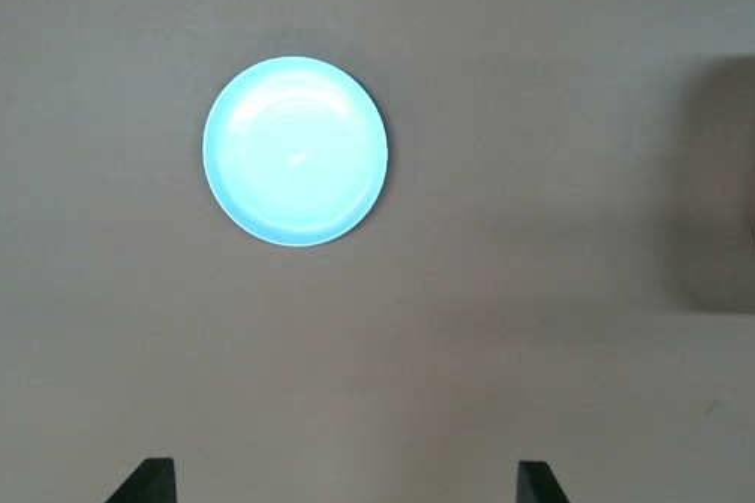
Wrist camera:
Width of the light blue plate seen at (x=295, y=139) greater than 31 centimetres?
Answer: No
